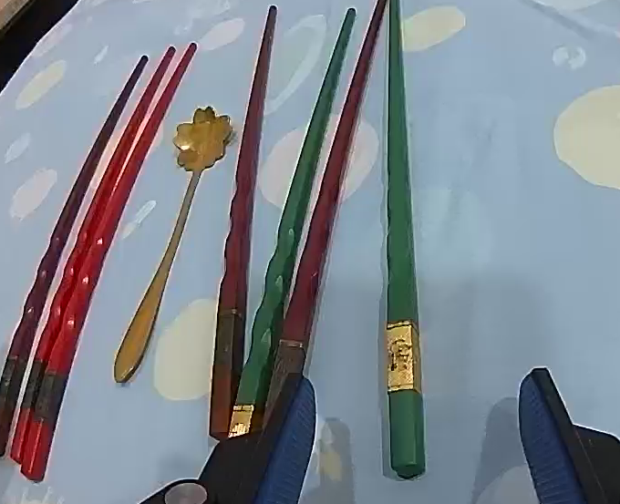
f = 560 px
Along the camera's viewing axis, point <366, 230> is 17.4 centimetres out.
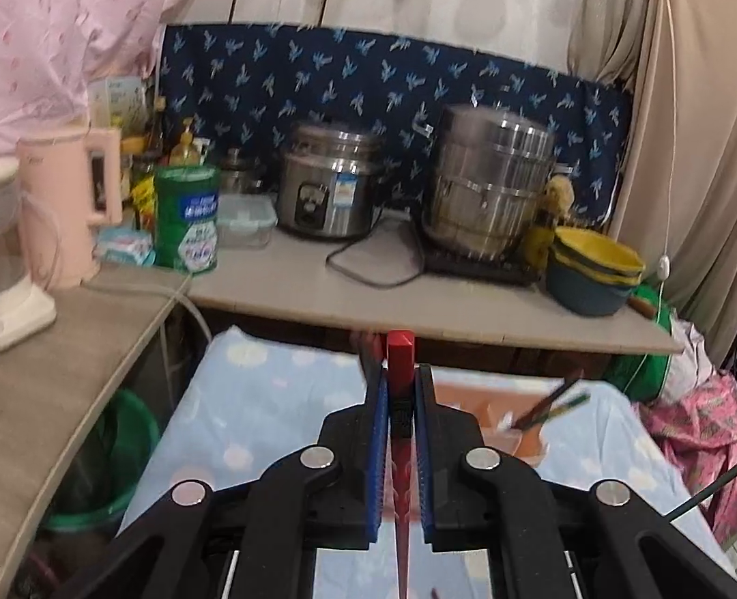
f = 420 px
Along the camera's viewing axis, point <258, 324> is 72.1 centimetres out.
